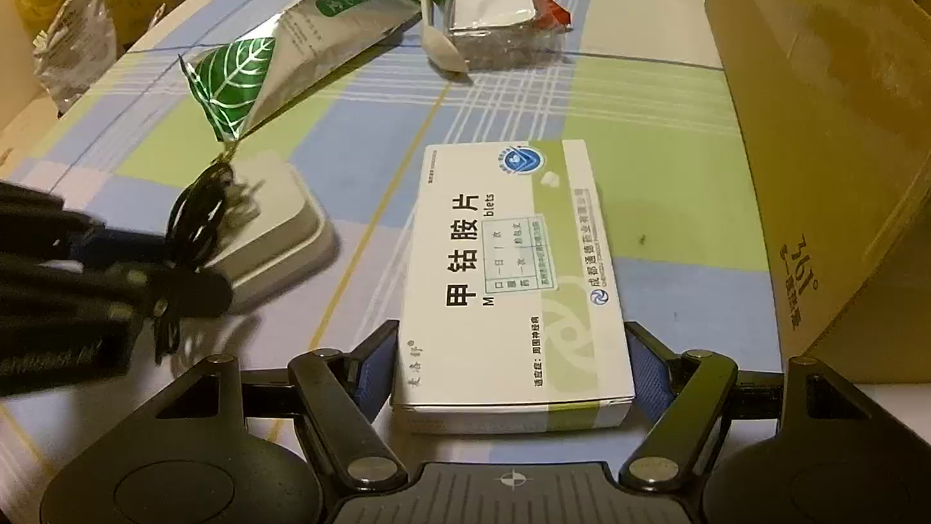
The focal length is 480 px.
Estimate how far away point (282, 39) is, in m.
0.272
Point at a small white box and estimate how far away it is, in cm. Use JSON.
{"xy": [512, 326], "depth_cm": 13.0}
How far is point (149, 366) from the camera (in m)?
0.157
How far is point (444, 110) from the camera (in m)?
0.272
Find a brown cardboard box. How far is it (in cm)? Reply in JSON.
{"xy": [875, 59], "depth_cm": 10.1}
